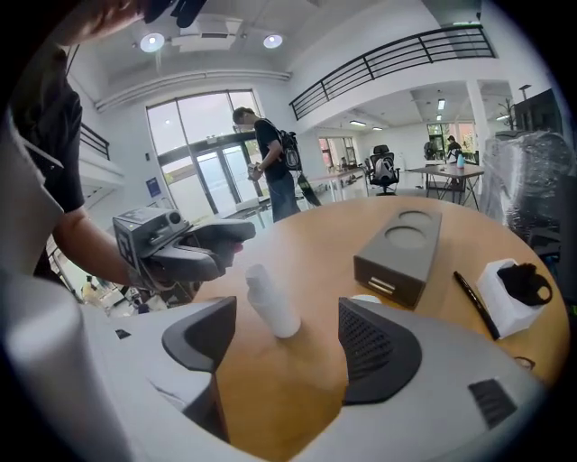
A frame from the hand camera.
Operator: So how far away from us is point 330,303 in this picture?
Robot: roughly 29.3 cm
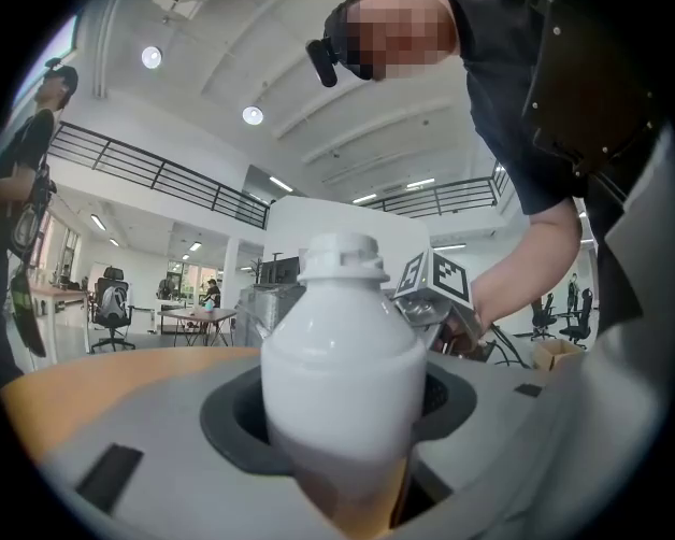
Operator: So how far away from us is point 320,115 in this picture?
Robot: roughly 504.2 cm
